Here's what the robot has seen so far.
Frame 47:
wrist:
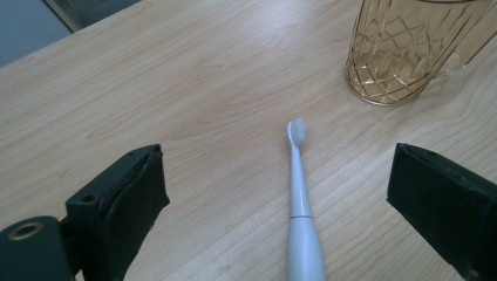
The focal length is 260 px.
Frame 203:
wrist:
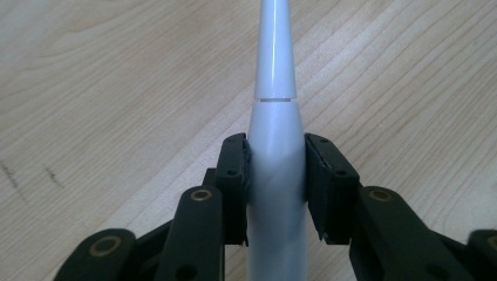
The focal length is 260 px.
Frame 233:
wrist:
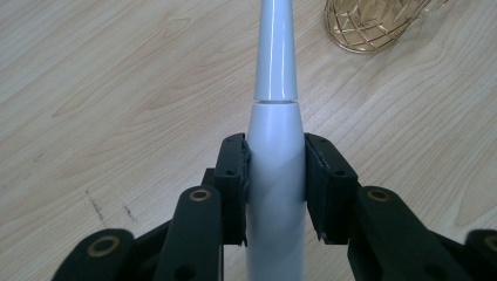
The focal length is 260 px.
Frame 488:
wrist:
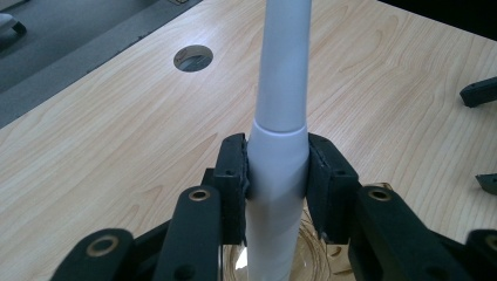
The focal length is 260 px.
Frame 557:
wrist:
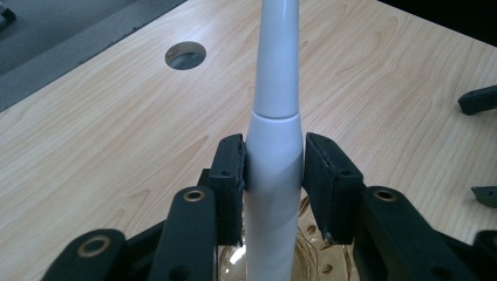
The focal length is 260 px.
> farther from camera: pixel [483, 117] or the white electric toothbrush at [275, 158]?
pixel [483, 117]
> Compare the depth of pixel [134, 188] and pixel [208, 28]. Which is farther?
pixel [208, 28]
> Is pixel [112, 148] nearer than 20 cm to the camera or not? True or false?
false
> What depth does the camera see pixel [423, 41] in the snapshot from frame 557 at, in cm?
31.0 cm
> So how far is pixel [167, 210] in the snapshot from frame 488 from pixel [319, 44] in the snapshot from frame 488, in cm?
26.1 cm
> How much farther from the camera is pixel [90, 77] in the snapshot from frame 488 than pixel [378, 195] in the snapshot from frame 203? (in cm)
23.5 cm
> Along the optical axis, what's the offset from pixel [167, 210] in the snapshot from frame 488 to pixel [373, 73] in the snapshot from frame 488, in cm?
7.2 cm
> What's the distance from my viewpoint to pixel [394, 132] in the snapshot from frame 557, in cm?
24.6 cm
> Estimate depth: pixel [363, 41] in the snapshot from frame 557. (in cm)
31.2 cm
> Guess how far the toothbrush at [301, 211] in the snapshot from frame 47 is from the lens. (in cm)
17.7 cm
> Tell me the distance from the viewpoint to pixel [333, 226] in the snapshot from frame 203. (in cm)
7.9 cm
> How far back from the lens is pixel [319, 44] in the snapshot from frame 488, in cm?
31.9 cm
